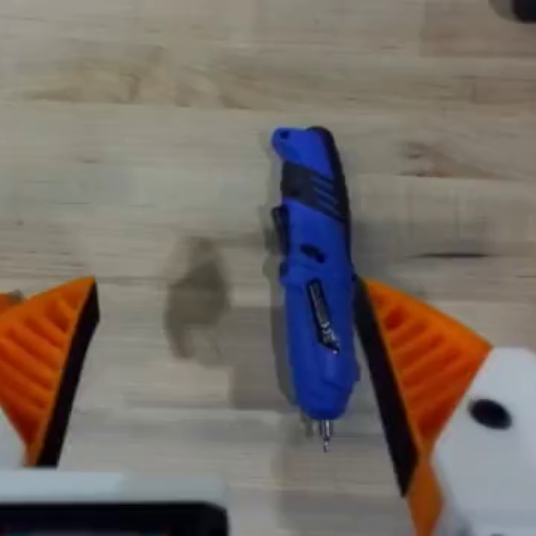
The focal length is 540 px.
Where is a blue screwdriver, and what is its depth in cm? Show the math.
Location: (311, 215)
Endpoints: (305, 128), (326, 449)
Size in the image = sqrt((326 - 305)**2 + (449 - 128)**2) = 322 px
True size ~ 23.5 cm
Distance from the camera = focal length * true size / size in the image = 540 * 23.5 / 322 = 39.4 cm
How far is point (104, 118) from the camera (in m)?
0.419
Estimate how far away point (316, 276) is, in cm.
37.5
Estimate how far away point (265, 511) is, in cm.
41.3
